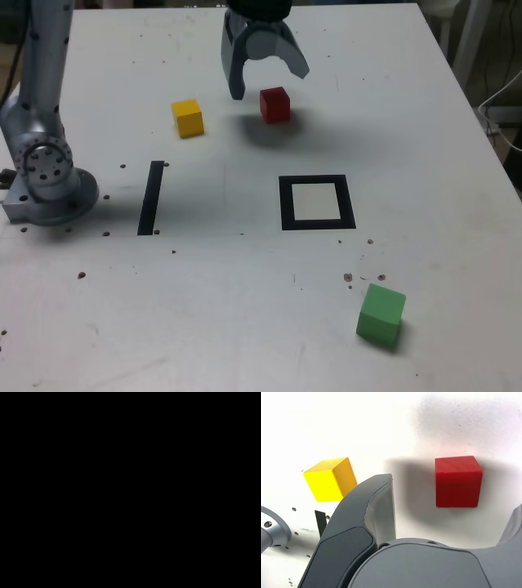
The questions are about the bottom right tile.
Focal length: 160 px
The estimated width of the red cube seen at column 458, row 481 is 4.0 cm.
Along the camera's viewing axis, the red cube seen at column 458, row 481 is 14.4 cm out.
